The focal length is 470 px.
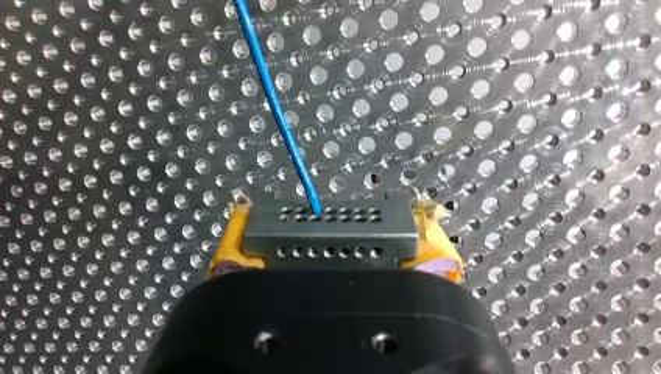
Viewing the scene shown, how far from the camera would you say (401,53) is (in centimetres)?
23.2

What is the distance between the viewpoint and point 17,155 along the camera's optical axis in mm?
303

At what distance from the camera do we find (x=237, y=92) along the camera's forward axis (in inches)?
10.14

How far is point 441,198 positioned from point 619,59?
10.2 centimetres

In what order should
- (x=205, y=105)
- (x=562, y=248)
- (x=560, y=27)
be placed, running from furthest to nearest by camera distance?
(x=205, y=105), (x=562, y=248), (x=560, y=27)

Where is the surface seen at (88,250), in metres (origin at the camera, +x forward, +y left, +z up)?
(0.312, 0.161, -0.038)

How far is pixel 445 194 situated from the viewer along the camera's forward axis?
0.810 ft

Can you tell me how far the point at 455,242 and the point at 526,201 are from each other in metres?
0.041

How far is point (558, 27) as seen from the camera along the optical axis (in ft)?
0.701

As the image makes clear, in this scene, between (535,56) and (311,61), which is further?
(311,61)

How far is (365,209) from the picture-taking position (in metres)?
0.121

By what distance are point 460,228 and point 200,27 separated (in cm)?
17.7

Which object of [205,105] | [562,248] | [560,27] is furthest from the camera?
[205,105]

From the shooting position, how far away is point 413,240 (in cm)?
11.2

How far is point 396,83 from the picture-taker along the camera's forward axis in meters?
0.237

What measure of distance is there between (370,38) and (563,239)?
0.142 m

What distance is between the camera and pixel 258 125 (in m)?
0.261

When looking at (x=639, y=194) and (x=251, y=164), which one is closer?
(x=639, y=194)

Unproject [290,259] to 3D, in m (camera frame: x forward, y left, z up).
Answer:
(0.118, 0.010, -0.017)

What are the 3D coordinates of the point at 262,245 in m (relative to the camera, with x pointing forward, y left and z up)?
(0.115, 0.017, -0.013)

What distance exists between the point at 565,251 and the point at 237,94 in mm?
192

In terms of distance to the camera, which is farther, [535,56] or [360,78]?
[360,78]
